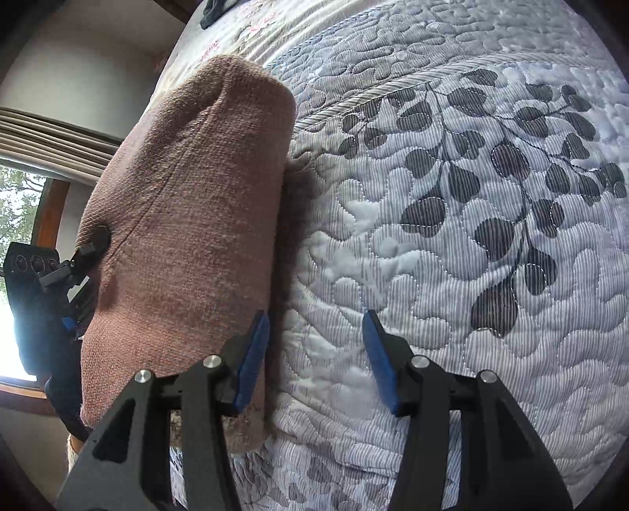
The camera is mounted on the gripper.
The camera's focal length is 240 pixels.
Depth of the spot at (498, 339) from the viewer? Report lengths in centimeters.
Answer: approx. 7.8 centimeters
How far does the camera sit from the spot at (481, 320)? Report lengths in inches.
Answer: approx. 3.3 inches
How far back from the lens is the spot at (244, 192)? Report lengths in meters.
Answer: approx. 0.131 meters
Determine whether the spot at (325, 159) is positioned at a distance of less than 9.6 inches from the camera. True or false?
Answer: true
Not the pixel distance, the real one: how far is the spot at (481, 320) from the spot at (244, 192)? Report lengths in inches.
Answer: approx. 5.5 inches
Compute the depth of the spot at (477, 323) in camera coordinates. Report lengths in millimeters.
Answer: approx. 85 millimeters
